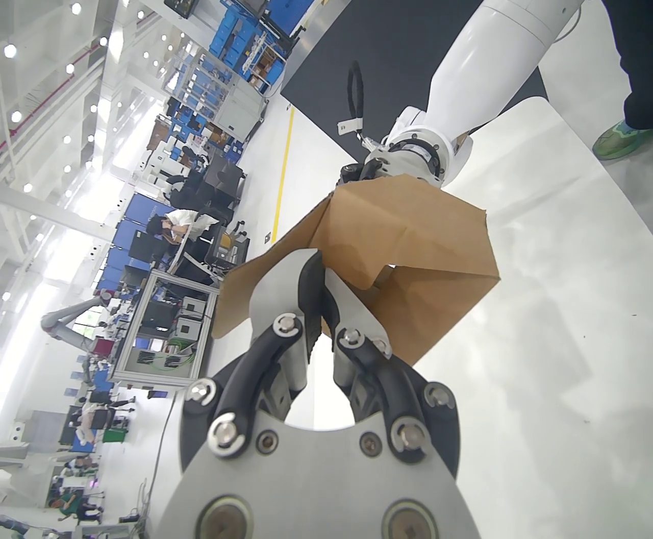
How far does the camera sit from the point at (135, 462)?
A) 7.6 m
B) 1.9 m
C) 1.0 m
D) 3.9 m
D
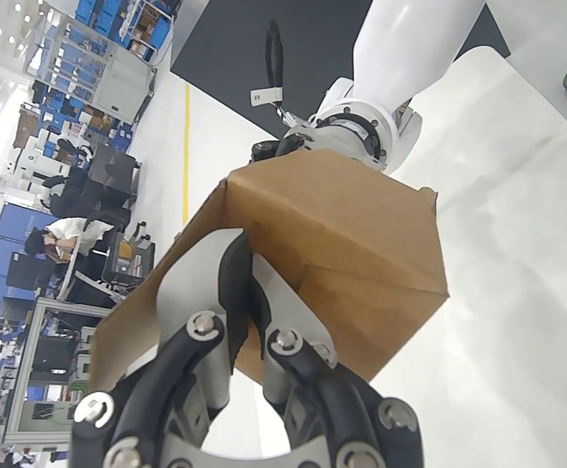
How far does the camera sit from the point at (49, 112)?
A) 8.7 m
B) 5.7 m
B
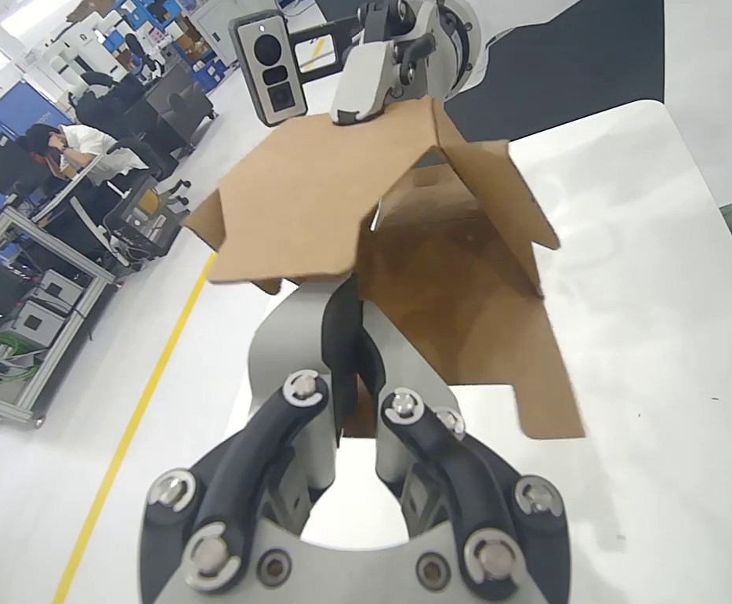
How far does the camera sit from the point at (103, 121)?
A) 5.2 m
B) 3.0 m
B
